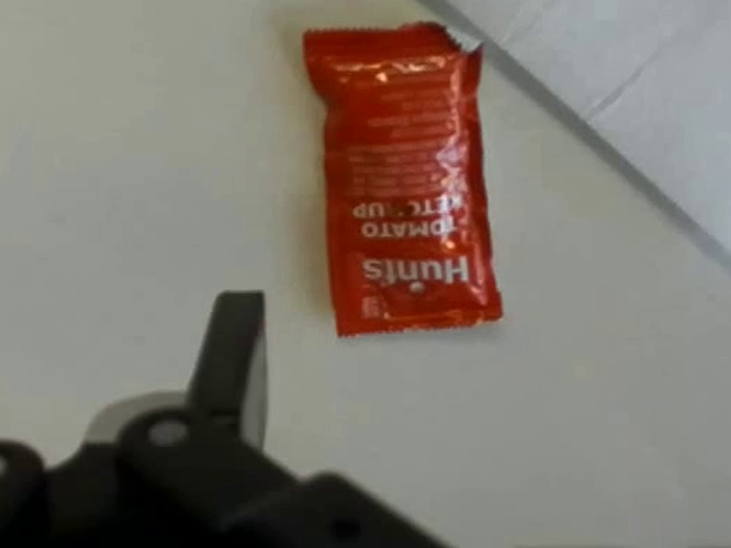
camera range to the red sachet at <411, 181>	22 centimeters
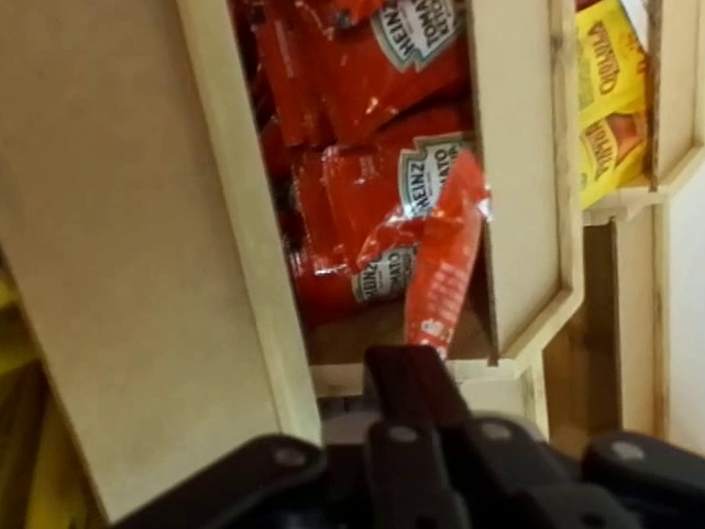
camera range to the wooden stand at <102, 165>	11 centimeters
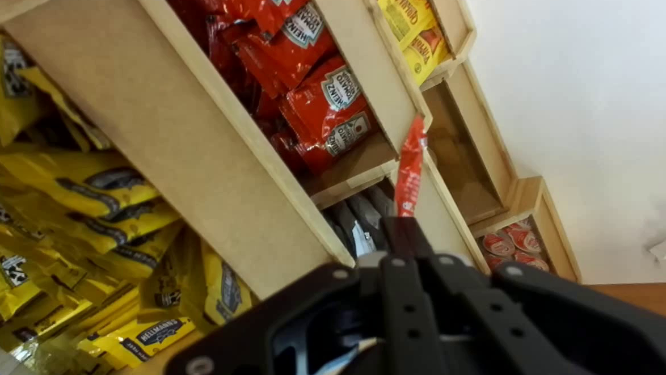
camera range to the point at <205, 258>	16 centimeters
